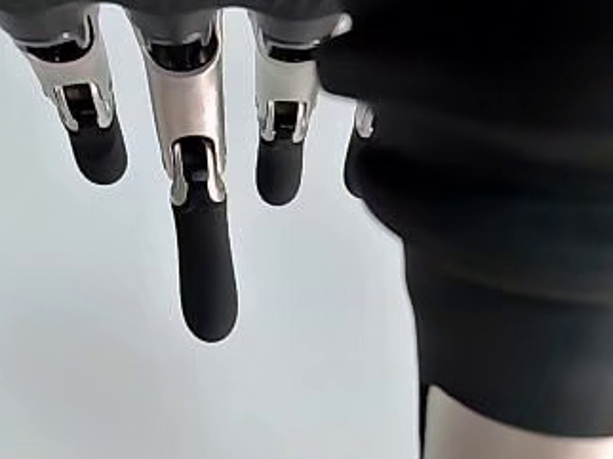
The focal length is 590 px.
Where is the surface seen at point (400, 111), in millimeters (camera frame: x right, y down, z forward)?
(10, -12, 64)

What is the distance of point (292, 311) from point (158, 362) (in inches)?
5.17

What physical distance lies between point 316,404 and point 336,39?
451mm

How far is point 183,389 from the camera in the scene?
468 mm

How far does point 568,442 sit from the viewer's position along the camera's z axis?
6.5cm

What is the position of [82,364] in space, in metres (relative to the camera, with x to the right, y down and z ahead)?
(-0.180, 0.108, 0.460)

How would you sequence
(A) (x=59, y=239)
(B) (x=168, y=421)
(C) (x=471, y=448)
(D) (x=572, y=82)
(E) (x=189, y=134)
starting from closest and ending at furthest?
(D) (x=572, y=82), (C) (x=471, y=448), (E) (x=189, y=134), (B) (x=168, y=421), (A) (x=59, y=239)

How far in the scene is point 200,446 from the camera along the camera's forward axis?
44.1cm

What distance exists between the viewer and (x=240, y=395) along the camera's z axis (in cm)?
47.7

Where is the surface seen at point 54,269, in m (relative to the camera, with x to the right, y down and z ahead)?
(-0.222, 0.035, 0.511)

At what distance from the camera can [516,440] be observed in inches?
2.70

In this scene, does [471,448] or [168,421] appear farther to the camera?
[168,421]

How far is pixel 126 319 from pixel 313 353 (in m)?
0.17

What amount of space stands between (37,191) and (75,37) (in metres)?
0.48

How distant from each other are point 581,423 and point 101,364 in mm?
453

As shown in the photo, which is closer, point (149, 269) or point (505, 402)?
point (505, 402)

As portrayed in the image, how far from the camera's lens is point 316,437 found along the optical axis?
0.47 meters

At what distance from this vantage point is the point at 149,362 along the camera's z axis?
475 mm

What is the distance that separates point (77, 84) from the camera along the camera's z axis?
0.15 metres

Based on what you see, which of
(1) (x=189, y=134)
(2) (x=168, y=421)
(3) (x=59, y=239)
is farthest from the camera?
(3) (x=59, y=239)

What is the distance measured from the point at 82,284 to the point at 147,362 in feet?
0.31

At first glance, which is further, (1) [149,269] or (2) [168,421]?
(1) [149,269]

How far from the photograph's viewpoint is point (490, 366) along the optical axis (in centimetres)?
6.8
